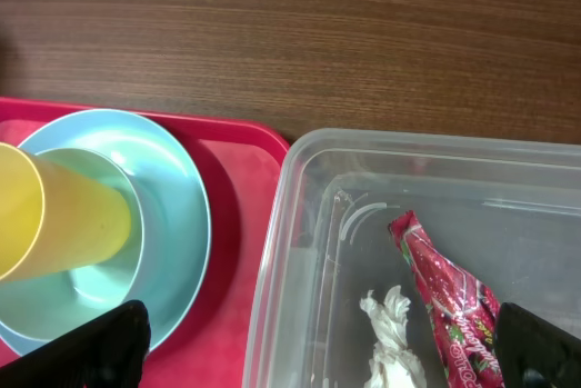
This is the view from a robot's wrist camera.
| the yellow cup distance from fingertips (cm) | 16.1 |
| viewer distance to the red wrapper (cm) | 20.8 |
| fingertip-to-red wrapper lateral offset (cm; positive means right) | +8.1 |
